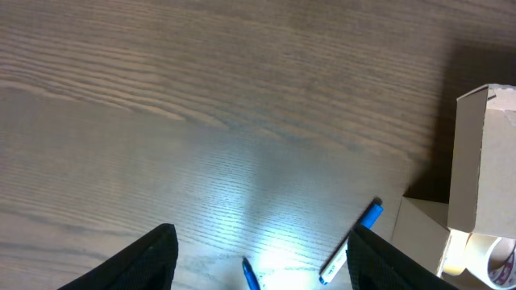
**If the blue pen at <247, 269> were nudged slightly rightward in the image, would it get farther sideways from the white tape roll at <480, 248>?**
no

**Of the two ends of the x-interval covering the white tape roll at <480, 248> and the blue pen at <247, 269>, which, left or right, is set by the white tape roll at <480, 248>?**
right

